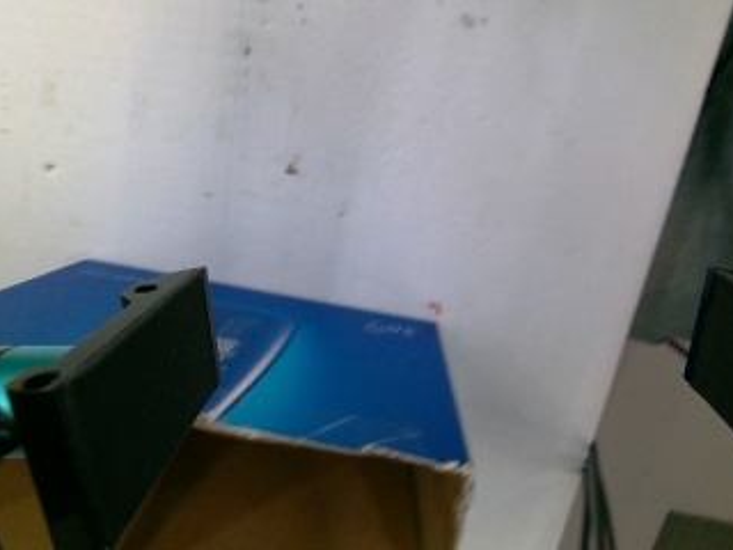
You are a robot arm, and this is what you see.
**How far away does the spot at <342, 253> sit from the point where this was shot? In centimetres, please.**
Around 34.2 centimetres

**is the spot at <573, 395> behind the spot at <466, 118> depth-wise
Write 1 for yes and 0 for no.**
1

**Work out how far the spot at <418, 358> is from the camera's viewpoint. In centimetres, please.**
Around 28.7 centimetres

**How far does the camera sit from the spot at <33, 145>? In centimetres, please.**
Around 33.0 centimetres

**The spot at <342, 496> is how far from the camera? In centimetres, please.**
Around 30.4 centimetres

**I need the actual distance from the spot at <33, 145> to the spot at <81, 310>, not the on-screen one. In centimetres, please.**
Around 13.2 centimetres

